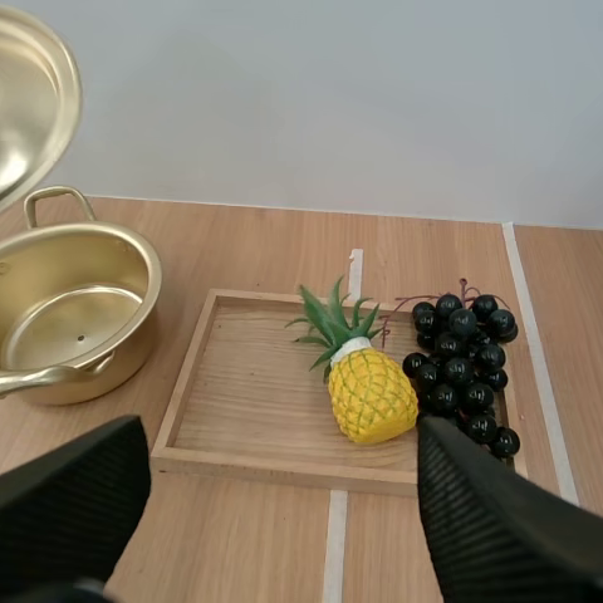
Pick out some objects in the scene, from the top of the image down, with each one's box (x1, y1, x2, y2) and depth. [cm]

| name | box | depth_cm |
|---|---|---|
| yellow toy pineapple | [290, 278, 417, 443] | 32.3 |
| black grape bunch | [399, 279, 520, 460] | 34.5 |
| wooden tray | [152, 290, 418, 496] | 38.3 |

